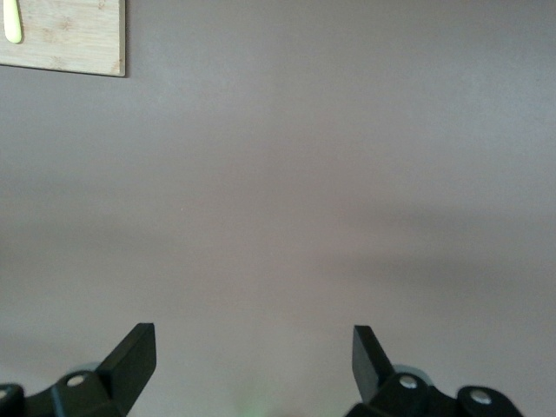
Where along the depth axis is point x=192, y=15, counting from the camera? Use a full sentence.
The z-distance from the camera to point x=192, y=15 is 49.2 cm.
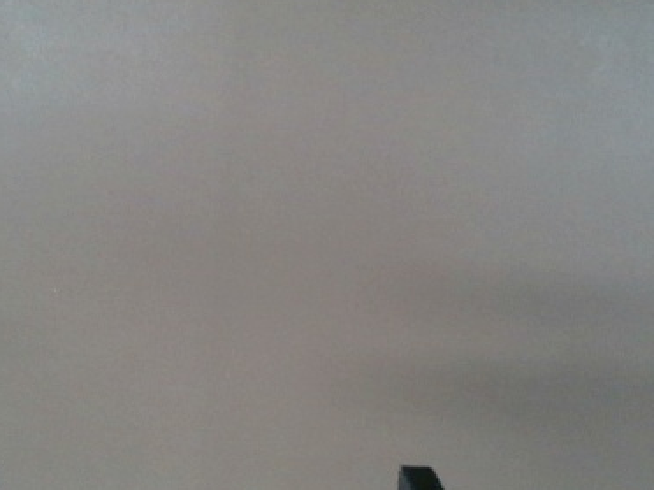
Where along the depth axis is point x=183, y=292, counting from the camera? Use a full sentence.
The z-distance from the camera to point x=183, y=292 is 57.5 cm.
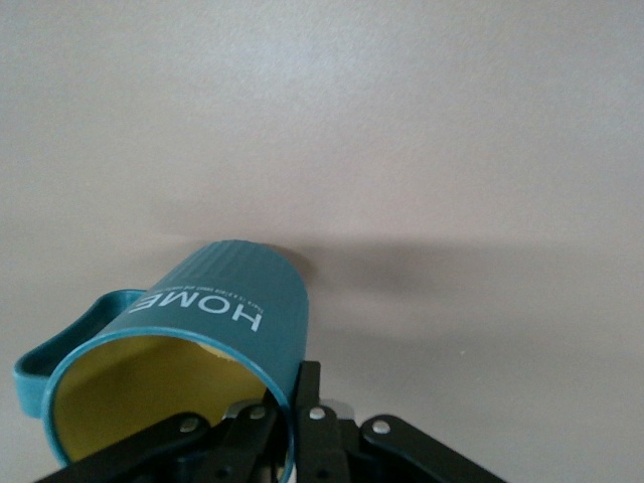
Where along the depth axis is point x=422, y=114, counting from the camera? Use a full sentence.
The z-distance from the camera to point x=422, y=114 is 21.1 cm.
